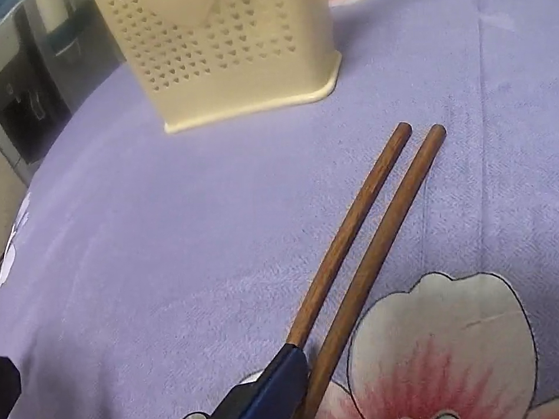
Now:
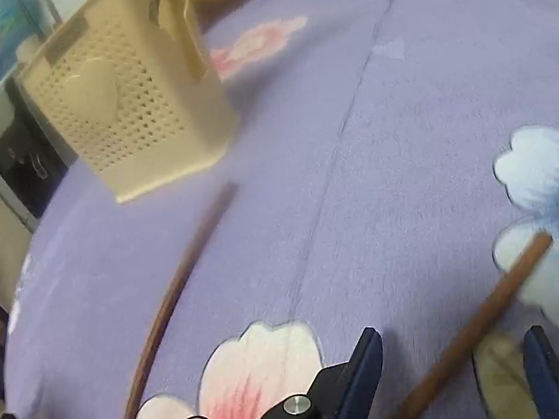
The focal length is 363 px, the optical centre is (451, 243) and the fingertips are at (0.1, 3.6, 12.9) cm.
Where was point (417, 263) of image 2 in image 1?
out of view
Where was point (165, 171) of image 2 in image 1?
[248, 99]
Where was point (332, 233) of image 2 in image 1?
[505, 187]
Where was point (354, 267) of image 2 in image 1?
[539, 223]
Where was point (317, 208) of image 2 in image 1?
[481, 161]
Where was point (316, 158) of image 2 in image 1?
[457, 110]
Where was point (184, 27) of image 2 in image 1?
out of view
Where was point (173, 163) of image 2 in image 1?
[263, 90]
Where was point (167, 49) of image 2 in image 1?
out of view
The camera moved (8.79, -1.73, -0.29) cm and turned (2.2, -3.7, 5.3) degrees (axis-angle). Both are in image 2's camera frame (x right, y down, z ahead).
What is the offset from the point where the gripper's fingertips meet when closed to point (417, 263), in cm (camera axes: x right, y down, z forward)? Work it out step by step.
Match in image 1: out of view, so can't triangulate
Depth by eye ≈ 15.0 cm
Right of the camera = (x - centre x) · depth / focal length = (417 - 451) · 15.0 / 363 = -1.4 cm
Down from the camera = (y - centre y) · depth / focal length = (263 - 243) · 15.0 / 363 = 0.8 cm
Offset = (right, down, depth) - fingertips = (-1.4, 0.8, 15.0) - (0.1, 3.6, 12.9) = (-1.5, -2.8, 2.1) cm
Between the fingers? no
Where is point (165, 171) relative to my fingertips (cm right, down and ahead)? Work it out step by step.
Match in image 1: (248, 99)
Lens distortion: too large to triangulate
Depth by eye ≈ 19.8 cm
Right of the camera ≈ -20.6 cm
Down from the camera ≈ -5.2 cm
Offset = (right, down, depth) - fingertips = (-20.6, -5.2, 19.8) - (0.1, 3.6, 12.9) = (-20.7, -8.8, 6.9) cm
Between the fingers? no
